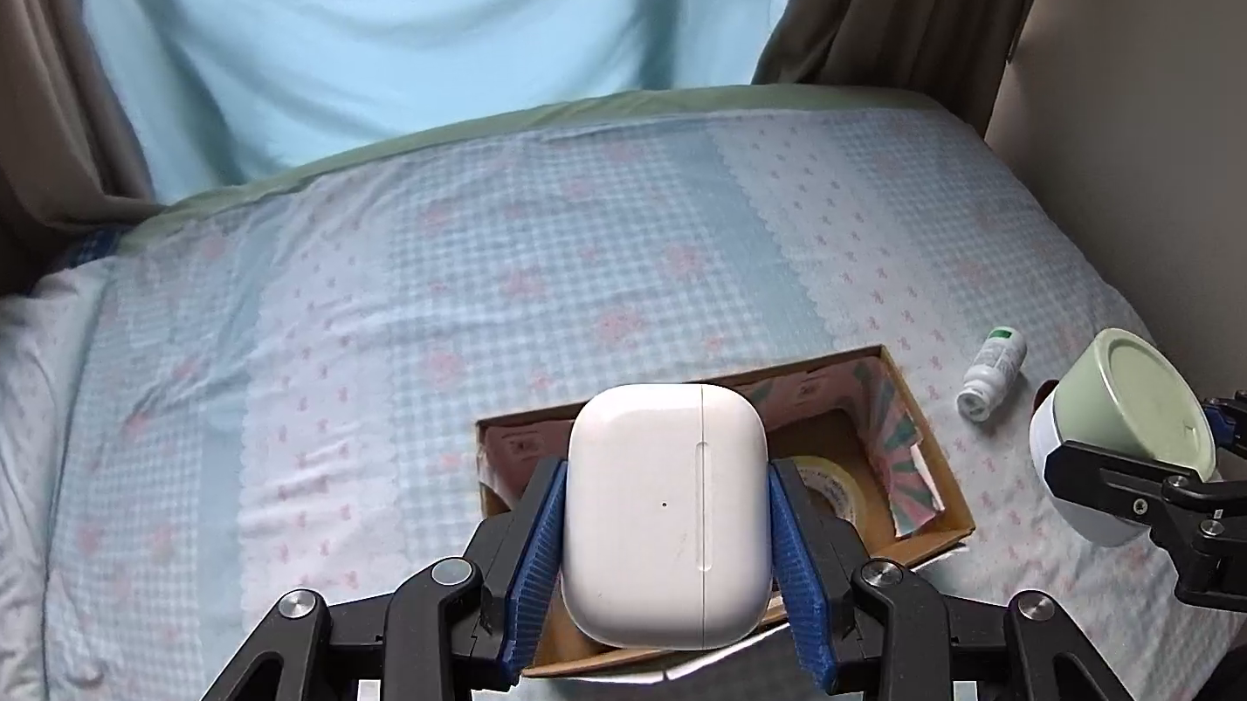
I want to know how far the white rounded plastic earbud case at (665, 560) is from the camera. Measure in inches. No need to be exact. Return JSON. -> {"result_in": 4}
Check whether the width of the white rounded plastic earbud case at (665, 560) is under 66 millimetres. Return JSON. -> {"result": true}
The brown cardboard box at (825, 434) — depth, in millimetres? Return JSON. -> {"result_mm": 457}
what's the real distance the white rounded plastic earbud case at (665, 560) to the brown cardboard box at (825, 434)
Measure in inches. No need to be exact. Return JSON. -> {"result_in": 15}
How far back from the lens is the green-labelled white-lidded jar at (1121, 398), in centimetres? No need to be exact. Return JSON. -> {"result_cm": 12}
